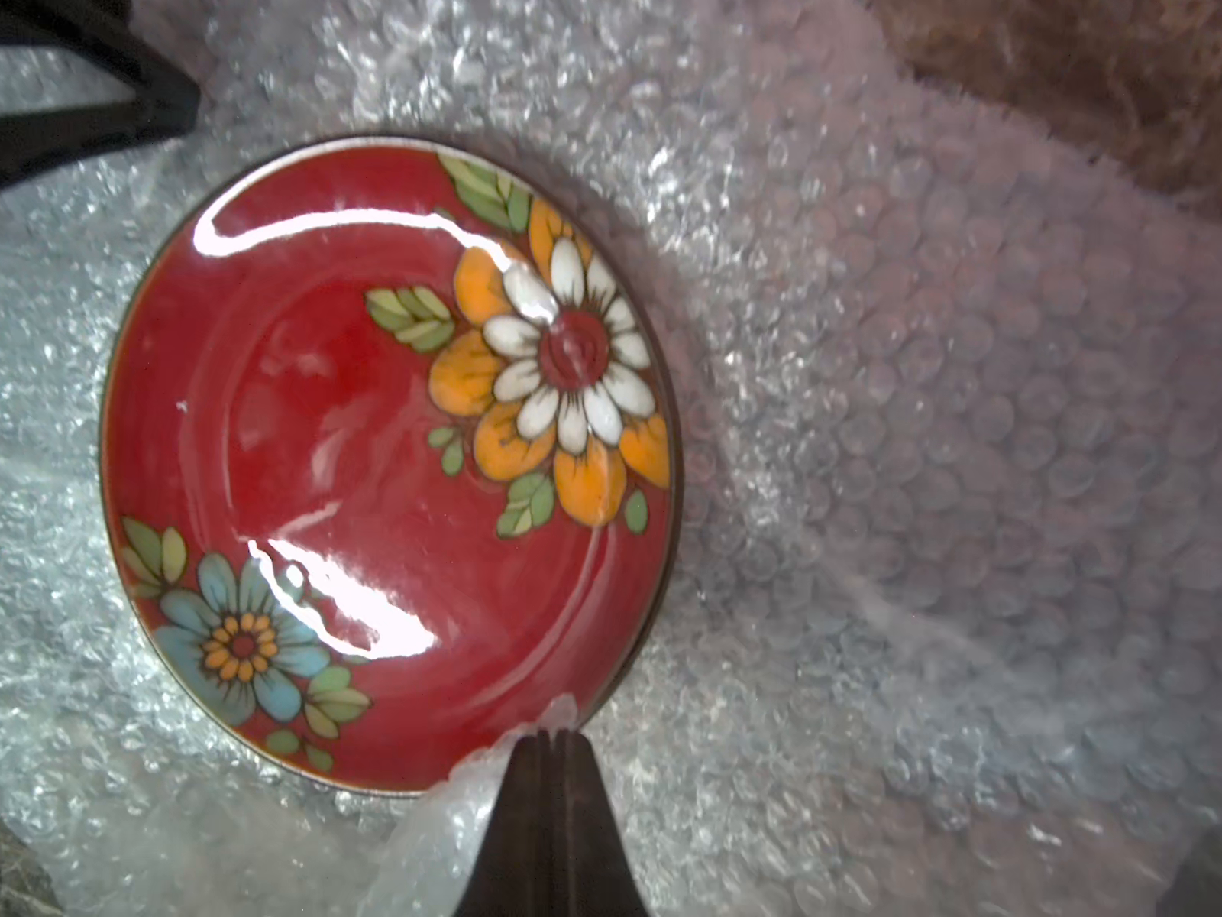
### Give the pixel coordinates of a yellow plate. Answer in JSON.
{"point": null}

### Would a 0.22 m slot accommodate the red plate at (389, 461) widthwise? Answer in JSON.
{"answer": true}

